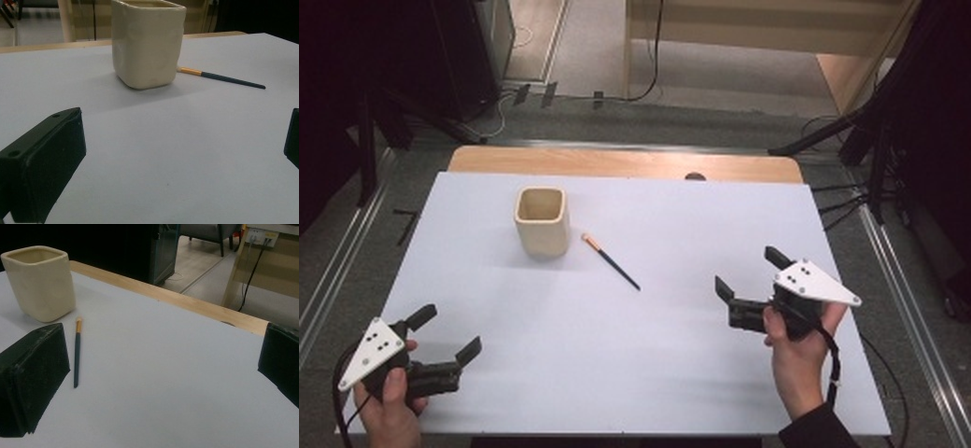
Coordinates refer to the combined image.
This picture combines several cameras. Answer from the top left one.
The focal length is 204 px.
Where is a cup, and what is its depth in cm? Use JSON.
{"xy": [147, 42], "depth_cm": 24.6}
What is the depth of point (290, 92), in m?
0.34
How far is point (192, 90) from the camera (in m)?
0.31
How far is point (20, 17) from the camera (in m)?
3.12
